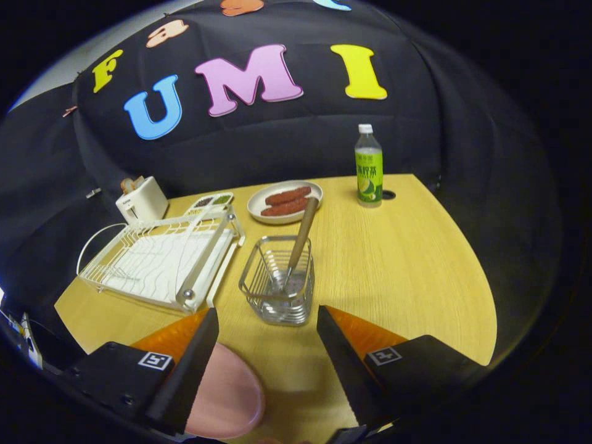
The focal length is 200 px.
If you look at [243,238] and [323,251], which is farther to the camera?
[243,238]

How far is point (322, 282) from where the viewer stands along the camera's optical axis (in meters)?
0.308

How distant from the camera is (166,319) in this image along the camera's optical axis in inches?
10.50

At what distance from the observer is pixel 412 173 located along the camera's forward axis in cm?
72.1

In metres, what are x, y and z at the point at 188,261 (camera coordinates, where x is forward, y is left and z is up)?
(0.407, 0.244, -0.103)

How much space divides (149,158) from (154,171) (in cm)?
8.1

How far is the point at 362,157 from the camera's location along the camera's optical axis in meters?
0.387

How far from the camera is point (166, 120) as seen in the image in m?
0.587

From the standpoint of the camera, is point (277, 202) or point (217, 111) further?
point (217, 111)

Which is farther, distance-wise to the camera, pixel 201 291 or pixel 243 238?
pixel 243 238

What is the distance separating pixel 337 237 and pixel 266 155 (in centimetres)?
47.9

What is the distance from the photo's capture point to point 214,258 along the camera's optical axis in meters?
0.380

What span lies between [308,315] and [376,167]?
346 mm

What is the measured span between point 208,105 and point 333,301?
78.6 centimetres

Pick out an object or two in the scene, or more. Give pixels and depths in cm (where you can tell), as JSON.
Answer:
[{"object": "wire basket", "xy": [278, 285]}, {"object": "table", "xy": [411, 271], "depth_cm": 27.7}, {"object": "pink plate", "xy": [229, 397]}, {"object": "spoon", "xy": [297, 243], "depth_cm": 24.6}, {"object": "white dish rack", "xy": [164, 259], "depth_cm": 42.7}]

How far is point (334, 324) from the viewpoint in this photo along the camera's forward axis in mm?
112

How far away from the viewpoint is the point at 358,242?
1.207 feet

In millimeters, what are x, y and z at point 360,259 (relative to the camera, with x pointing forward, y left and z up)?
(329, -112, -72)
